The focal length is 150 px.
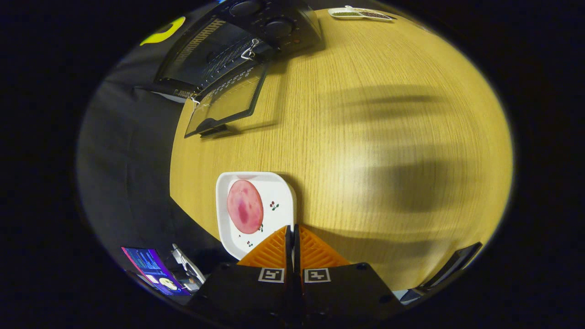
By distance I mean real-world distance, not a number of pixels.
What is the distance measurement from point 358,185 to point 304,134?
8.2 cm

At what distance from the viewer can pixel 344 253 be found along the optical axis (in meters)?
0.118

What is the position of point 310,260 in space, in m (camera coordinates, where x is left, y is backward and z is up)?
(-0.009, -0.082, -0.074)

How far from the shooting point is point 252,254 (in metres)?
0.086

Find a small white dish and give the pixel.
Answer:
(361,14)

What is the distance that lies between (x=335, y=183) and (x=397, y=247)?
10.1 cm

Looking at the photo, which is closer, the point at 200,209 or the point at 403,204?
the point at 403,204

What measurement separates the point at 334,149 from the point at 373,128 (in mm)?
43

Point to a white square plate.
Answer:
[279,187]

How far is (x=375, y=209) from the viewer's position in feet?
0.364

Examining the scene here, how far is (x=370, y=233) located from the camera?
0.110 m

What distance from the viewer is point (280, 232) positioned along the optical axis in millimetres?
122

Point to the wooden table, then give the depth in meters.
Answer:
(365, 136), 0.120 meters

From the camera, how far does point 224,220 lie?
19.7 centimetres

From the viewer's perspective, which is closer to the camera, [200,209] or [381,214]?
[381,214]

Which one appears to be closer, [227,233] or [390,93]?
[390,93]

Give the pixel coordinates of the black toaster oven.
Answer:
(237,41)

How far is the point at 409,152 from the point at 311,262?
126 mm

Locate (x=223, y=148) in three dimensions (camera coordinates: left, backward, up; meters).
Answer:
(0.130, -0.236, 0.038)

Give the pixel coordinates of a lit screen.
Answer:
(153, 269)

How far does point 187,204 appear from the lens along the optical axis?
34.9 cm

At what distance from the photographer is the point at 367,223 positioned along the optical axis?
0.113 m
